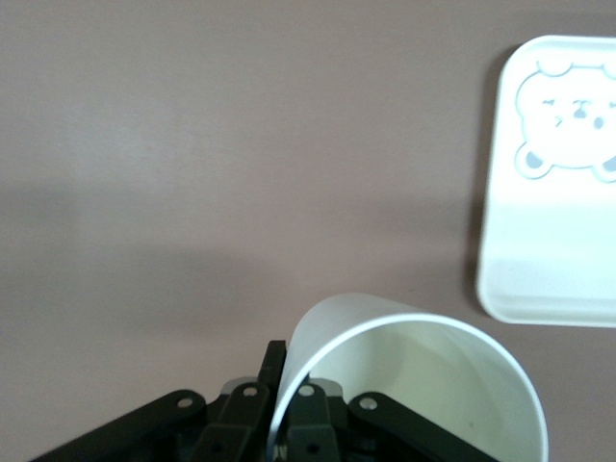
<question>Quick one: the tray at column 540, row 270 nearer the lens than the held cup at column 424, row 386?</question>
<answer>no</answer>
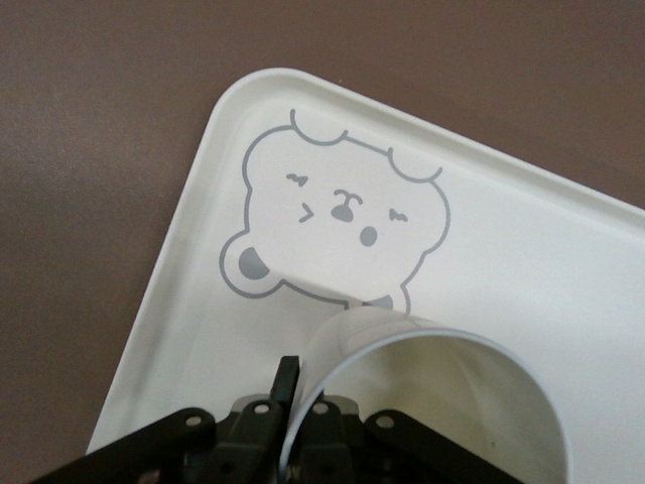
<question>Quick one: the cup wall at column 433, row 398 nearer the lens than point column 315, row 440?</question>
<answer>no</answer>
